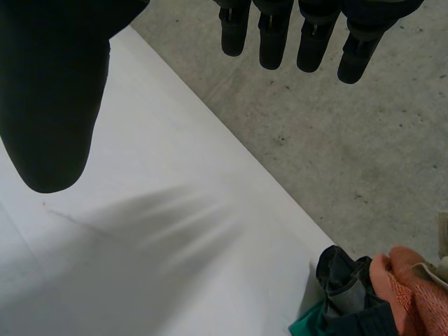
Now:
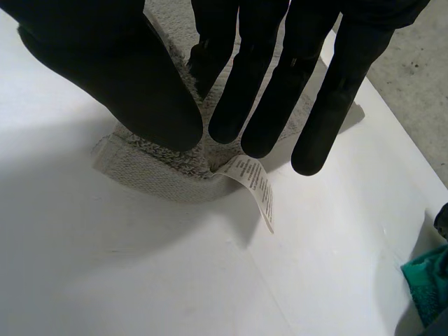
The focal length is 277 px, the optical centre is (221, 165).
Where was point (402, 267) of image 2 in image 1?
[289, 328]
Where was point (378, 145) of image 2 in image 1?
[260, 209]
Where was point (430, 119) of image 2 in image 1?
[303, 180]
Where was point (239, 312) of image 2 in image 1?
out of view
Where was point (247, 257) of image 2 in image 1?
out of view
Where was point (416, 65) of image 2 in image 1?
[282, 138]
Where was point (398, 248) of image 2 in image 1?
[285, 308]
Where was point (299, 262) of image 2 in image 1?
out of view
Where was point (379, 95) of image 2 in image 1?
[261, 165]
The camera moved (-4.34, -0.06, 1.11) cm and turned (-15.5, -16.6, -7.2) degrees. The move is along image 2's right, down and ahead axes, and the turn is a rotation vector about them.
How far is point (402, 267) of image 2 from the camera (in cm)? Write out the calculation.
In image 1: (289, 328)
Lens distortion: small
With the camera's turn undone = (289, 328) rotated by (15.5, 16.6, 7.2) degrees = (352, 262)
Shift in x = 352 - 402 = -50 px
Pixels from centre = 352 - 221 = 131 px
Depth = (focal length * move right - pixels from centre * move ahead) / shift = (277 * (-4.34) - 131 * 1.11) / (-50) = (-1202.18 - 145.41) / (-50) = -1347.59 / (-50) = 27.0 cm
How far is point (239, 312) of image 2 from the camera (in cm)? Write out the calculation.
In image 1: out of view, so can't triangulate
Depth by eye: about 14.7 cm
